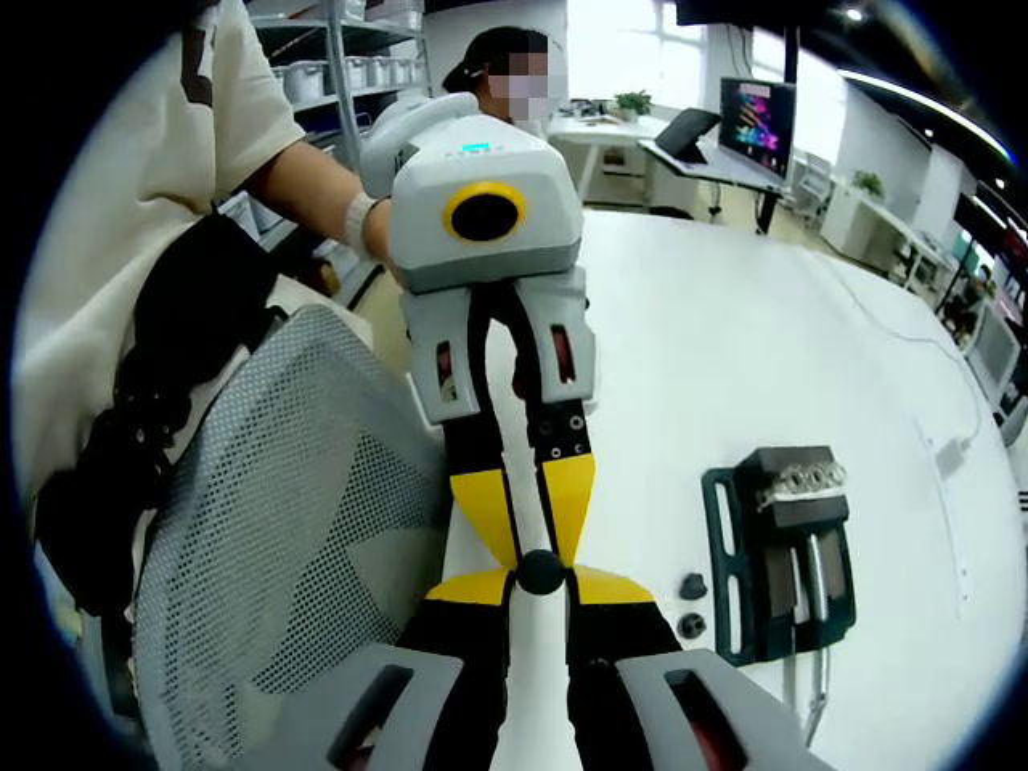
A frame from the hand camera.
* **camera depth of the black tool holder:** 169mm.
